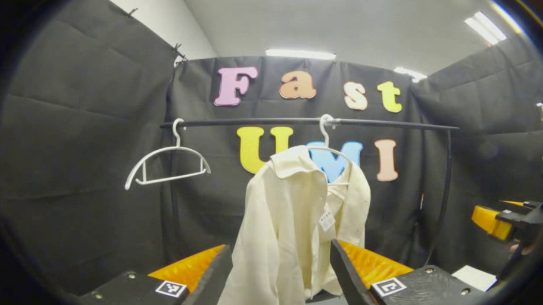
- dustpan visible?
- No.
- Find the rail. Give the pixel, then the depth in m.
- column 315, row 122, 0.50 m
